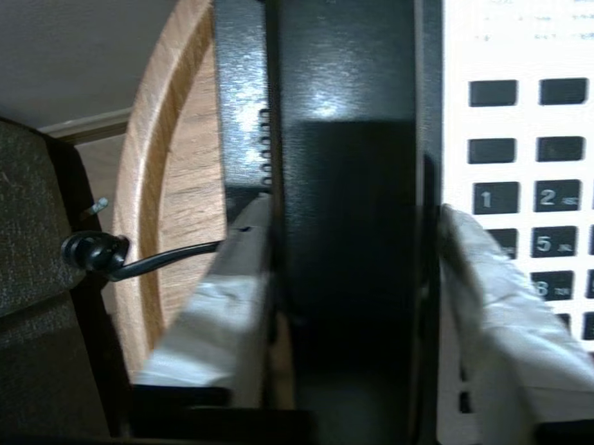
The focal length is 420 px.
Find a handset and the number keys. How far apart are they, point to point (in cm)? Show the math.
Handset: pixel (350, 129), depth ≈ 7.9 cm
Number keys: pixel (556, 195), depth ≈ 13.2 cm
Gap across the image ≈ 7.0 cm
Depth gap = 13.2 − 7.9 = 5.3 cm
Straight-line distance = √(gap across the image² + depth gap²) = √(7.0² + 5.3²) = 8.8 cm
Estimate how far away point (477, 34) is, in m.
0.123
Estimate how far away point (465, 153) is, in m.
0.129
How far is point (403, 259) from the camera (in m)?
0.083
